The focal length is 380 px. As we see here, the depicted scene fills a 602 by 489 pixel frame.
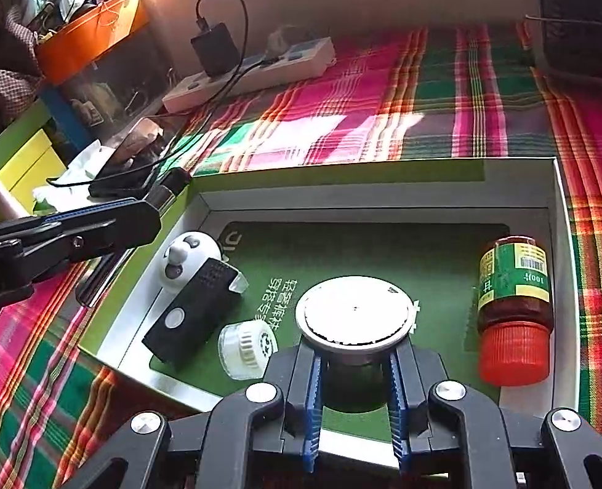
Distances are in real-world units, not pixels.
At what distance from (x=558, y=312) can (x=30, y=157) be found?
682 mm

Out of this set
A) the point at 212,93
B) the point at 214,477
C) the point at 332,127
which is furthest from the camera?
the point at 212,93

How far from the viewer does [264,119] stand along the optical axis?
376 mm

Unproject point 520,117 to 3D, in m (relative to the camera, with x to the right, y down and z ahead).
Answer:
(0.163, -0.096, 0.238)

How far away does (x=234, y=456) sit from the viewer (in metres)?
0.064

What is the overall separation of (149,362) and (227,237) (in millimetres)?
101

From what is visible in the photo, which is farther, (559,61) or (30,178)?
(30,178)

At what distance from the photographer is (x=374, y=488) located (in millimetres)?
126

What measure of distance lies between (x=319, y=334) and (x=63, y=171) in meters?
0.639

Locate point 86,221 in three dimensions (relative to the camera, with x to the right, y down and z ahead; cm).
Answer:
(-8.9, -0.8, 13.8)

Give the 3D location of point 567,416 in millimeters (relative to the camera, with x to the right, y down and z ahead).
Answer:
(56, 39, 61)

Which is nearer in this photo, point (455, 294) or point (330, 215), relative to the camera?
point (455, 294)

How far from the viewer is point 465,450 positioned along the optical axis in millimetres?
60

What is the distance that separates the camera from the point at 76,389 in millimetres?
222

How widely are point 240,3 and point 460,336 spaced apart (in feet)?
1.867

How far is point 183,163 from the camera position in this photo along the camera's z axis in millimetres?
377

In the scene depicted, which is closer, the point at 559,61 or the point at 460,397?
the point at 460,397

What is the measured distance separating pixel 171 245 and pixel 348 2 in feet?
1.367

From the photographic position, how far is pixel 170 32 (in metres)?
0.594

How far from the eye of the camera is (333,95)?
362mm

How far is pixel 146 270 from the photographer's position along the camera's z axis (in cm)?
24.1

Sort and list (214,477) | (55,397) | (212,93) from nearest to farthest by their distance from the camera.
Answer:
(214,477), (55,397), (212,93)

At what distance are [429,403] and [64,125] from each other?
71.7cm
